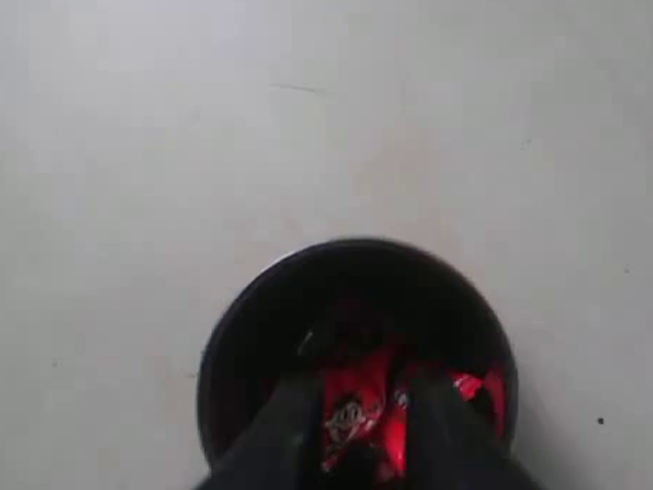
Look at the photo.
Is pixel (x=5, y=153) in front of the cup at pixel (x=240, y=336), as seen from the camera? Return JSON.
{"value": false}
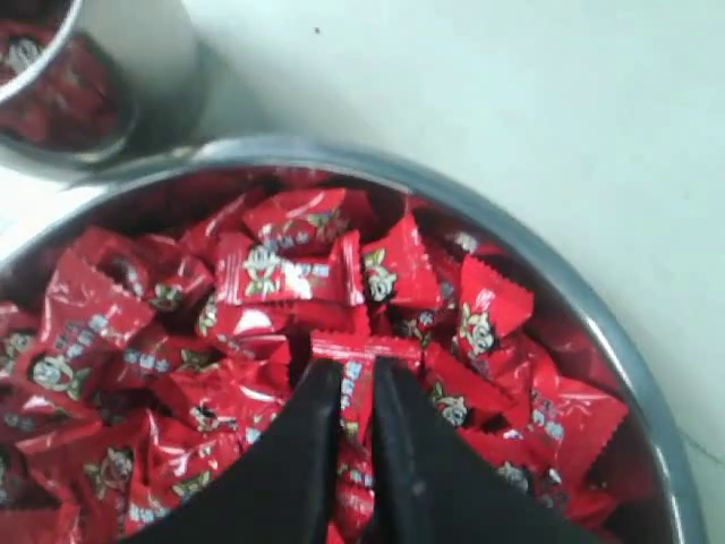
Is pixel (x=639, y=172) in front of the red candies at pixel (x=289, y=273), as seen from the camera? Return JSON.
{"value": false}
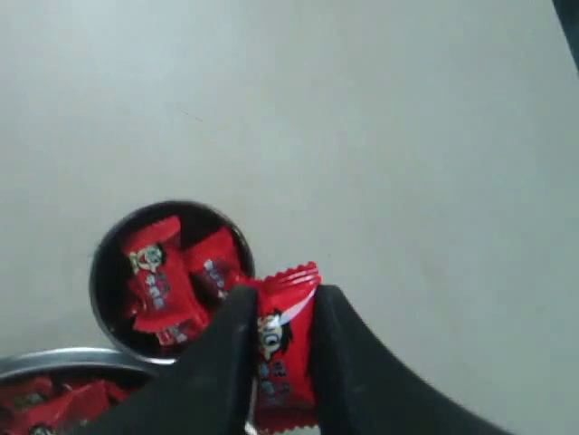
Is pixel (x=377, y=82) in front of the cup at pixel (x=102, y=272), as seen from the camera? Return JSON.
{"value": false}
